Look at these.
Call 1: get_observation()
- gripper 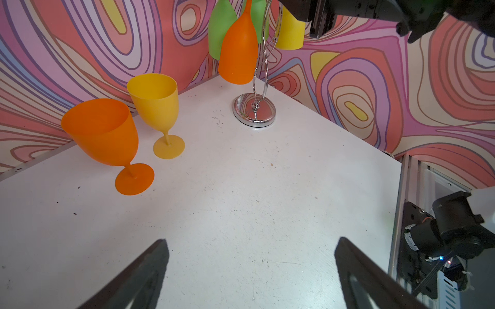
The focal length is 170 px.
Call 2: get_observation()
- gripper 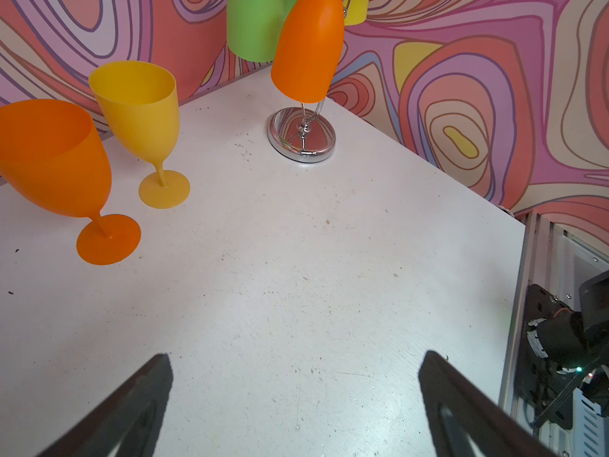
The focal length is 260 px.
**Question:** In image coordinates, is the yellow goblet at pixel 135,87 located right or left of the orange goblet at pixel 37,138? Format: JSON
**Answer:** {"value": "right"}

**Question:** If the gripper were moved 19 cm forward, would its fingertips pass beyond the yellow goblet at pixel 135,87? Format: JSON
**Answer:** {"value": false}

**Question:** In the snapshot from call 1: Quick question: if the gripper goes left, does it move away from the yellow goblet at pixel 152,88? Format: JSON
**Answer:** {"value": false}

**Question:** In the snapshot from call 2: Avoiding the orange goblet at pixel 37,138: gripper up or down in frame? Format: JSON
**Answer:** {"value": "down"}

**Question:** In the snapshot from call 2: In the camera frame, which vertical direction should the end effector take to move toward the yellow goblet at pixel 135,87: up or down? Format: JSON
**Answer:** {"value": "up"}

